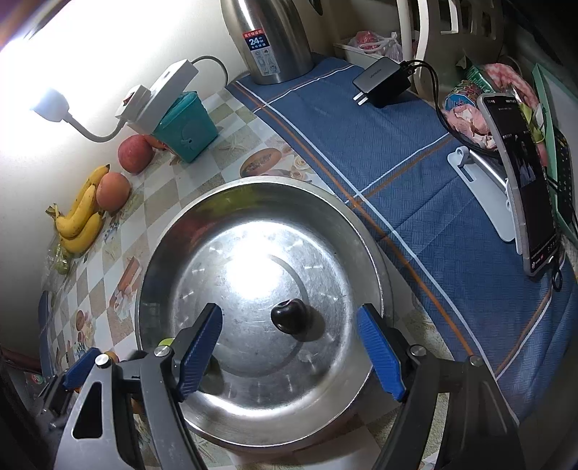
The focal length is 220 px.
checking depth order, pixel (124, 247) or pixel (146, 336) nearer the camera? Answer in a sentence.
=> From the camera's viewpoint, the closer of pixel (124, 247) and pixel (146, 336) is pixel (146, 336).
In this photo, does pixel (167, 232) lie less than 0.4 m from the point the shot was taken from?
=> yes
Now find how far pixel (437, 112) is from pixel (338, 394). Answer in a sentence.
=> Pixel (437, 112) lies at a distance from pixel (338, 394) of about 0.338 m.
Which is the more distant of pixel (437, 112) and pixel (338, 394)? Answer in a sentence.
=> Checking pixel (437, 112) against pixel (338, 394), the farther from the camera turns out to be pixel (437, 112).
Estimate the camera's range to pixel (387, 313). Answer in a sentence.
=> In camera coordinates, pixel (387, 313) has a depth of 0.125 m.
